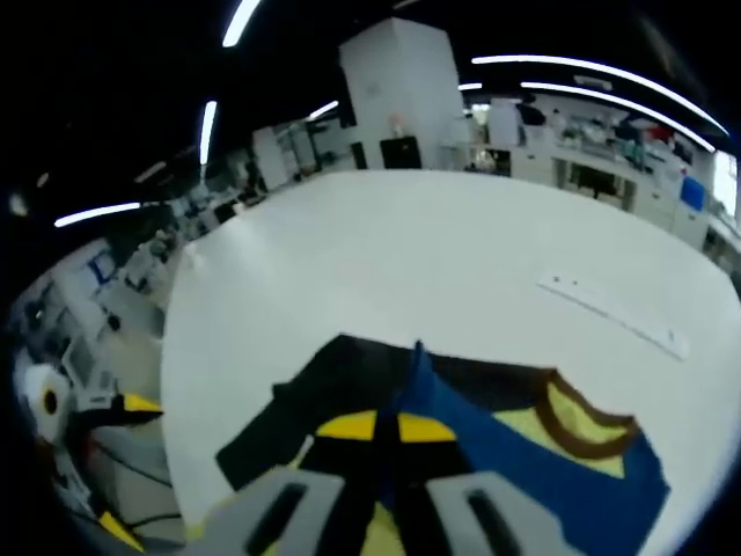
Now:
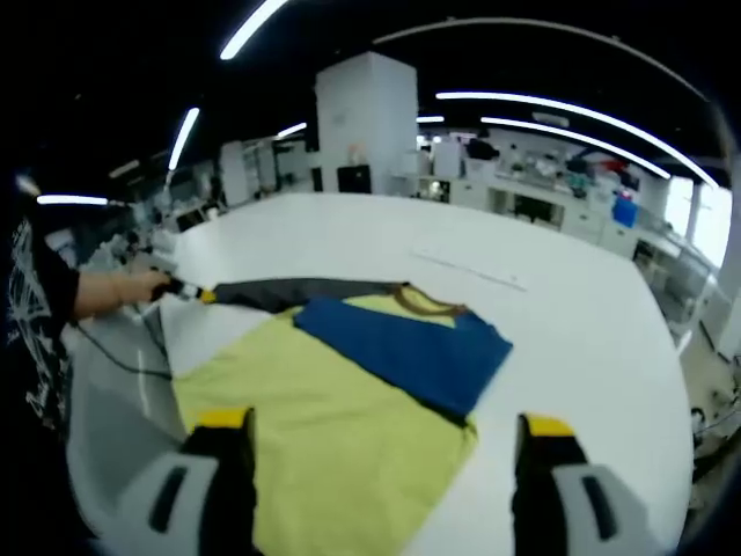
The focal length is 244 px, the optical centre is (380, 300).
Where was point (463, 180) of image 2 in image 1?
[524, 148]
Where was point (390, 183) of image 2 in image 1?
[441, 154]
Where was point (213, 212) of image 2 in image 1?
[241, 207]
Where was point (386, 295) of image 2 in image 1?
[524, 411]
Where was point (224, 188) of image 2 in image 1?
[261, 174]
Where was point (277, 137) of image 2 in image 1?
[309, 118]
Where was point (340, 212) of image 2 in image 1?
[401, 197]
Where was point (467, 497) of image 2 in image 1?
out of view
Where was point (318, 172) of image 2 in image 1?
[359, 147]
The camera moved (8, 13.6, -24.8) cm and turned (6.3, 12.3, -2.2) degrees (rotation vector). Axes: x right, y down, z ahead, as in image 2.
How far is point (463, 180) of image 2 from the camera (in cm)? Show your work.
Same point in image 1: (524, 148)
Lens distortion: too large to triangulate
Depth ~ 212.7 cm
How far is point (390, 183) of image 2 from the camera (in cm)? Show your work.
Same point in image 1: (441, 154)
Lens distortion: too large to triangulate
Depth ~ 279.5 cm
